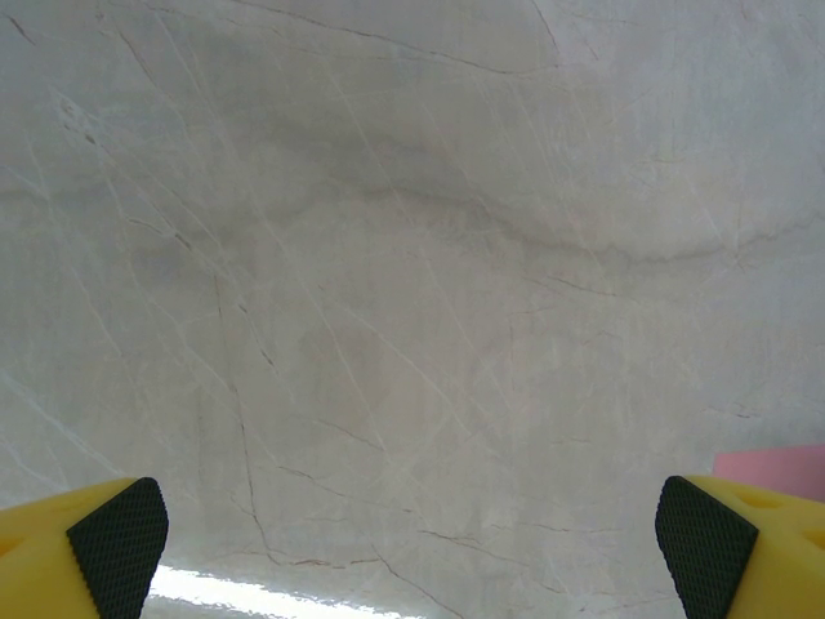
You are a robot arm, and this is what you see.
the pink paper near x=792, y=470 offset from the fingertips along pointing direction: 114 mm
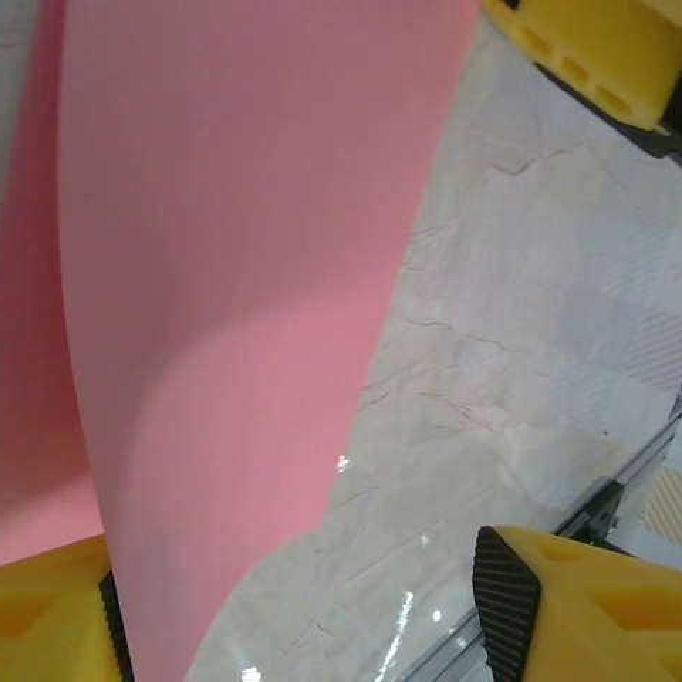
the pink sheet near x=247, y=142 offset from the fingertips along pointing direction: 43 mm
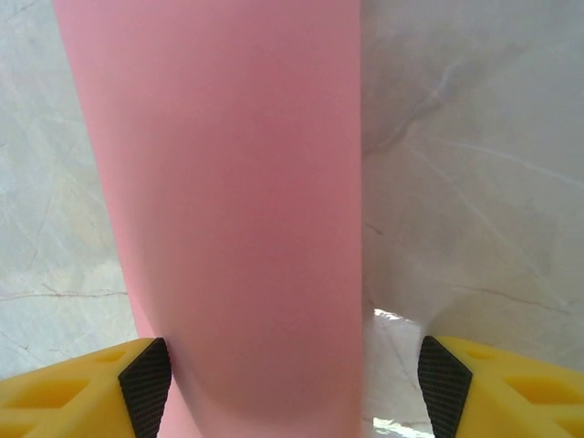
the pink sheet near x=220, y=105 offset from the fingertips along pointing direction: 15 mm
